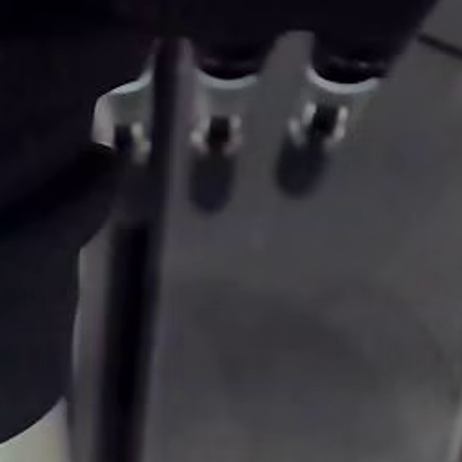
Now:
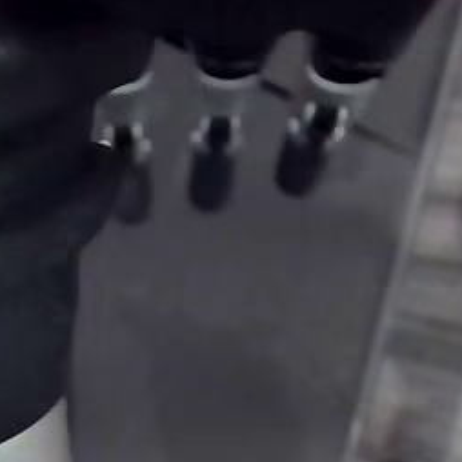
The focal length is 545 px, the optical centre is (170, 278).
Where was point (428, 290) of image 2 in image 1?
out of view
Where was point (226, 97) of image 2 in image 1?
on the gripper
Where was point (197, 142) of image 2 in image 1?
on the gripper
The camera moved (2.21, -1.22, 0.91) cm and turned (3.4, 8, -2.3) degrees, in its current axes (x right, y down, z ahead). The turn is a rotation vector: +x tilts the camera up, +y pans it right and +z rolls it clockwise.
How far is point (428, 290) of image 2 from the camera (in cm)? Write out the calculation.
In image 1: out of view, so can't triangulate
Estimated depth ≈ 60.3 cm
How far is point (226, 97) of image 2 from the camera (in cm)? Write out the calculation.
In image 1: it moves with the camera, so can't triangulate
Estimated depth ≈ 14.7 cm
